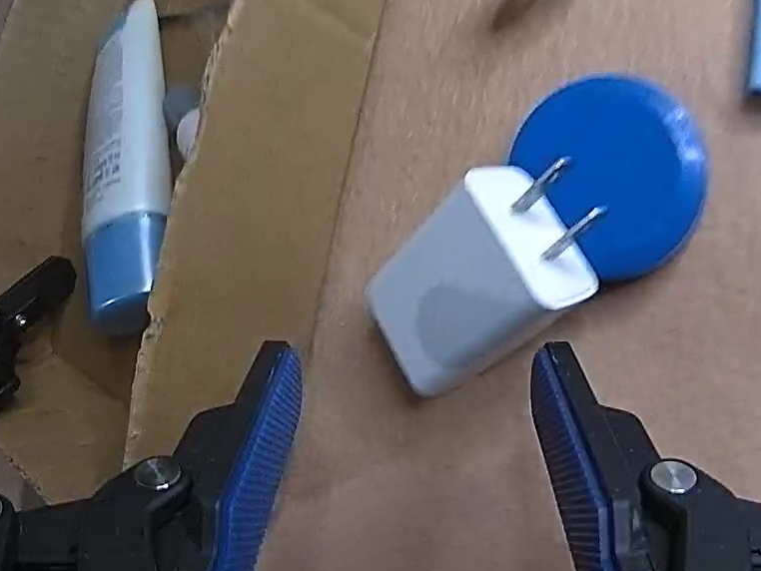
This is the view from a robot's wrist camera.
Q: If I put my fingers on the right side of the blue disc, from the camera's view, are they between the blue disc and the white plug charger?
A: no
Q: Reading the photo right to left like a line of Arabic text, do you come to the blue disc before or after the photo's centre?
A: before
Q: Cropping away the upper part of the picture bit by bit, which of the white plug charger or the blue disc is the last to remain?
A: the white plug charger
